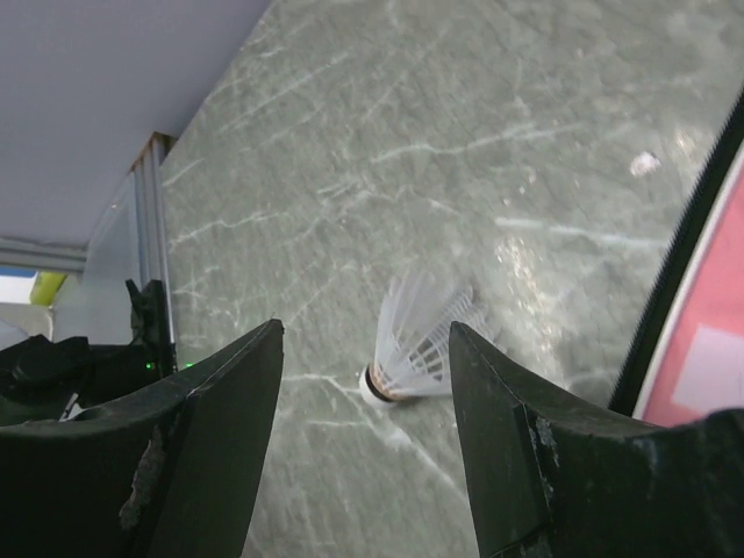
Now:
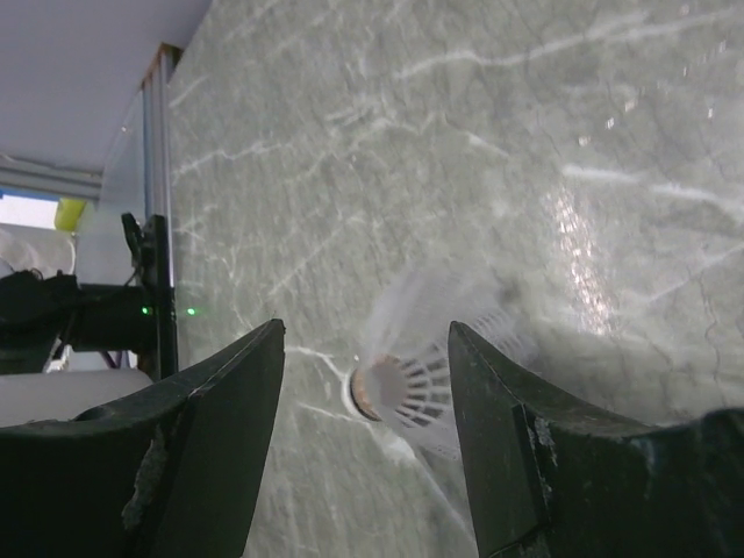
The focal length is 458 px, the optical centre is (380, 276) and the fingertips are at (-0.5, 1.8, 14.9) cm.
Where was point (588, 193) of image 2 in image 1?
[513, 234]
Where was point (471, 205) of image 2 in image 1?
[436, 248]
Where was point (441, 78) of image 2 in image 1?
[407, 162]
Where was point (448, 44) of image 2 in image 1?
[410, 139]
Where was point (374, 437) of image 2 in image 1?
[377, 433]
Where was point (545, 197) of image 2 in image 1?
[486, 239]
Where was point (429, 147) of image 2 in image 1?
[402, 210]
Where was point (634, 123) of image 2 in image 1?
[535, 189]
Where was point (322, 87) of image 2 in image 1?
[313, 168]
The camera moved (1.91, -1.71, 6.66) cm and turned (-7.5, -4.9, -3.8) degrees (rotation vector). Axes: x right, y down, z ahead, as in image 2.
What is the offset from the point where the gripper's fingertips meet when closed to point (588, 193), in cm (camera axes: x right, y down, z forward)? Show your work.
In image 1: (513, 234)
Lens distortion: small
Corrected for the turn = (513, 234) rotated by (7.5, 4.9, 3.8) degrees = (565, 181)
Disparity in x = 565 - 588 = -23 px
Pixels from centre = 565 - 380 = 185 px
Depth = (focal length * move right - pixels from centre * move ahead) / disparity = (458 * 1.91 - 185 * 6.66) / (-23) = (874.78 - 1232.1) / (-23) = -357.32 / (-23) = 15.5 cm
Right of the camera = (x - centre x) * depth / focal length = (588 - 380) * 15.5 / 458 = 7.0 cm
Down from the camera = (y - centre y) * depth / focal length = (193 - 276) * 15.5 / 458 = -2.8 cm
From the fingertips = (right, down, depth) - fingertips = (7.0, -2.8, 15.5) - (-0.5, 1.8, 14.9) = (7.5, -4.6, 0.6) cm
Between the fingers? no
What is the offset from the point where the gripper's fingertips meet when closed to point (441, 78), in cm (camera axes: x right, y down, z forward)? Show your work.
In image 1: (407, 162)
Lens distortion: small
Corrected for the turn = (407, 162) rotated by (7.5, 4.9, 3.8) degrees = (459, 98)
Disparity in y = 98 - 78 = 20 px
Pixels from centre = 98 - 276 = -178 px
Depth = (focal length * move down - pixels from centre * move ahead) / disparity = (458 * (-1.71) - (-178) * 6.66) / 20 = (-783.18 - (-1185.48)) / 20 = 402.3 / 20 = 20.1 cm
Right of the camera = (x - centre x) * depth / focal length = (441 - 380) * 20.1 / 458 = 2.7 cm
Down from the camera = (y - centre y) * depth / focal length = (78 - 276) * 20.1 / 458 = -8.7 cm
From the fingertips = (right, down, depth) - fingertips = (2.7, -8.7, 20.1) - (-0.5, 1.8, 14.9) = (3.2, -10.5, 5.2) cm
Between the fingers? no
